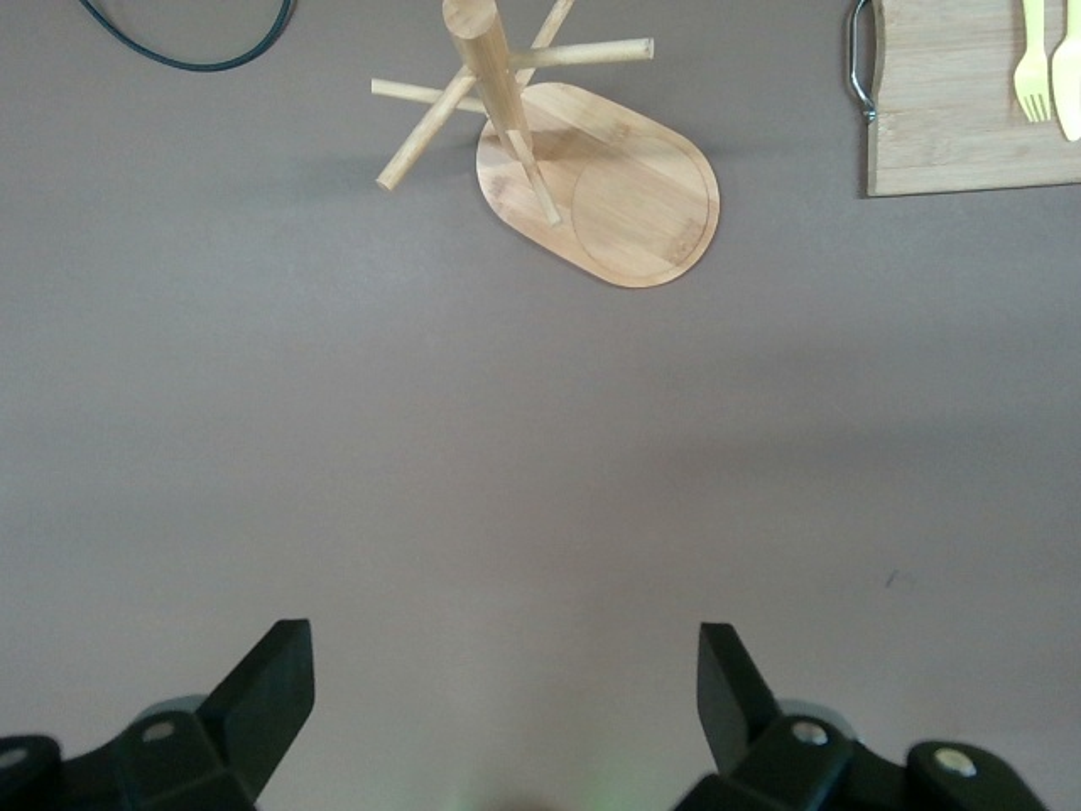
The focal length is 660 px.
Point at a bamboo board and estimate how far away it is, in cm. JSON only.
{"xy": [635, 195], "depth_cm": 56.8}
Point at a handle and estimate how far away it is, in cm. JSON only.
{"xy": [853, 43], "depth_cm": 54.7}
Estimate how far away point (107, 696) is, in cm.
68.4
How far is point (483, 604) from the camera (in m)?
0.651
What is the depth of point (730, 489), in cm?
62.2
